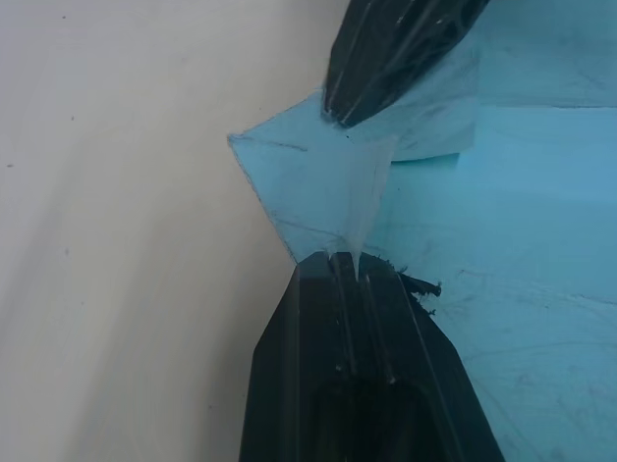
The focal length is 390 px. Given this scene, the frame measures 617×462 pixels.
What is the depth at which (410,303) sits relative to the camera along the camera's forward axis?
7.0 centimetres

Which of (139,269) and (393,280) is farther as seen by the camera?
(139,269)

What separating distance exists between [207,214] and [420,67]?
7.1 cm

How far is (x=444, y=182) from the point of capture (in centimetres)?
10.2

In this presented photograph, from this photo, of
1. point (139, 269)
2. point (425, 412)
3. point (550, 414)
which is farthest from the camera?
point (139, 269)

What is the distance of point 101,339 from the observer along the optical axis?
104mm

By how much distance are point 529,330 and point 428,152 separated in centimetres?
5.1

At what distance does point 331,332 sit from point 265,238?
0.049 metres

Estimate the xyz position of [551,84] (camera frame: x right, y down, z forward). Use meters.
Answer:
(0.070, -0.042, 0.110)

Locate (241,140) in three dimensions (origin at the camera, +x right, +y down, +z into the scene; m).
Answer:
(-0.020, -0.027, 0.117)

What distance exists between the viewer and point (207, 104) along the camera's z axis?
130mm

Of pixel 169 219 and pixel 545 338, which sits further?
pixel 169 219

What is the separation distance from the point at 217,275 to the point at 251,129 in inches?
1.79

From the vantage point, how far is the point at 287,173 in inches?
4.29

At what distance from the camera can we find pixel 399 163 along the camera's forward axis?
0.346ft

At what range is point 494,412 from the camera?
79 mm

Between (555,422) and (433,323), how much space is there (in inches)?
1.41

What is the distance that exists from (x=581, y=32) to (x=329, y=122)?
8.0 cm

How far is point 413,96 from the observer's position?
109 mm

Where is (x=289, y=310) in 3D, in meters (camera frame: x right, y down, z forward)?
(-0.003, 0.014, 0.070)

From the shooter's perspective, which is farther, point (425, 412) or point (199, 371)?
point (199, 371)

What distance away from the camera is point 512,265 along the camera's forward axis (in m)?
0.092

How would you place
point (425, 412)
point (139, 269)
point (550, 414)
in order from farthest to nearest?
point (139, 269) > point (550, 414) > point (425, 412)
